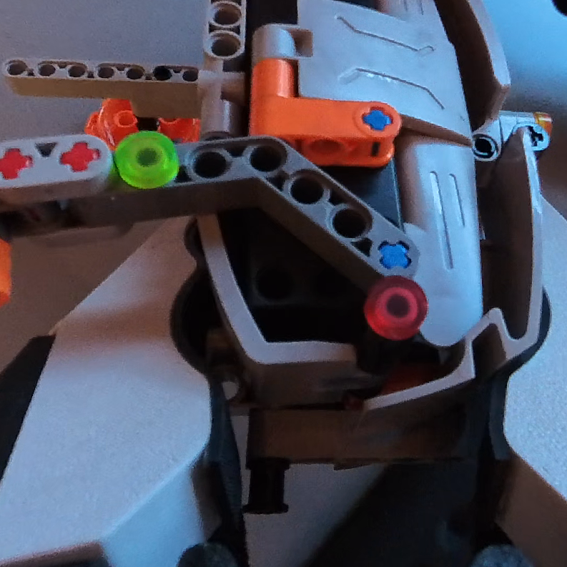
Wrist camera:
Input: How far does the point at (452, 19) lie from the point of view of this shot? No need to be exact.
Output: about 12 cm
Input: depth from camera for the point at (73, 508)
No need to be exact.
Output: about 7 cm
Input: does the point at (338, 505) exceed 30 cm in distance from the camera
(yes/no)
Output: no
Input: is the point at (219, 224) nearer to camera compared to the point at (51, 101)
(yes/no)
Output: yes
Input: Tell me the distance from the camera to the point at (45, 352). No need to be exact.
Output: about 9 cm
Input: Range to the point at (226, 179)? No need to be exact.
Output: about 8 cm
